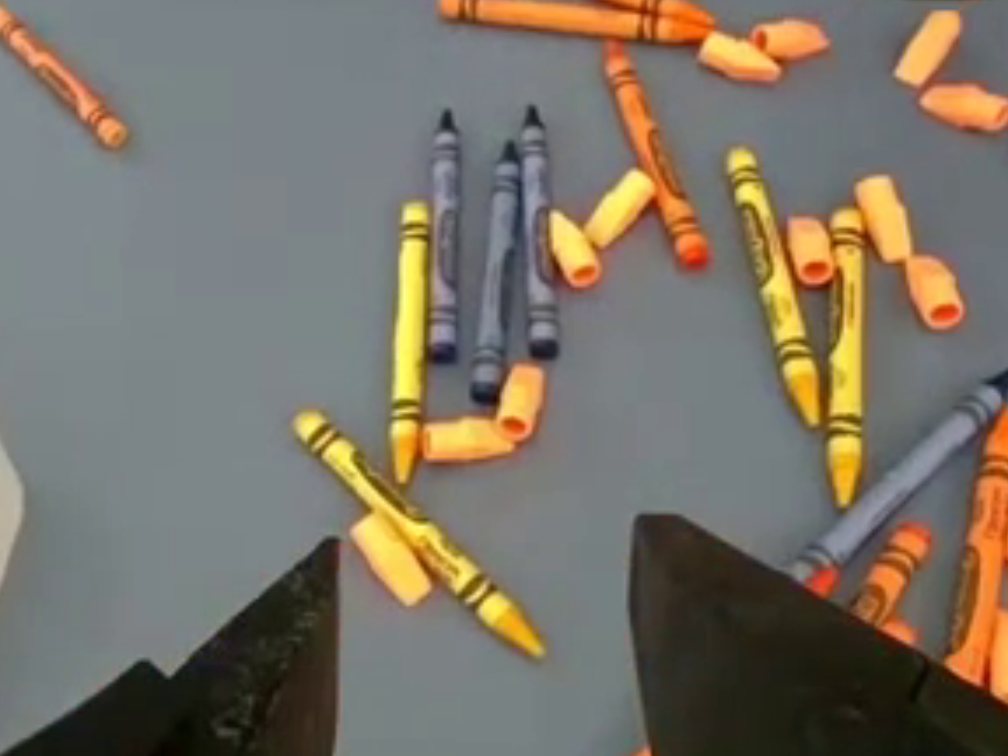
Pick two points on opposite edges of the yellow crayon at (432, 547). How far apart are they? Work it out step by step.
Actual size ≈ 9.3 cm
Edge pixels: (299, 414), (541, 657)
Size in pixels = √((541 − 299)² + (657 − 414)²) = 343 px
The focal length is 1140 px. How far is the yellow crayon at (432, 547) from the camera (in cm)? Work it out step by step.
Distance from the camera = focal length × actual size ÷ size in pixels = 1140 × 9.3 ÷ 343 = 30.9 cm
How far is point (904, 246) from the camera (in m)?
0.32
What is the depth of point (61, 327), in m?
0.35
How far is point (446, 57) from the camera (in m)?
0.39
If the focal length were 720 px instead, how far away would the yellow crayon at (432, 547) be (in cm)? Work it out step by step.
Distance from the camera = focal length × actual size ÷ size in pixels = 720 × 9.3 ÷ 343 = 19.5 cm
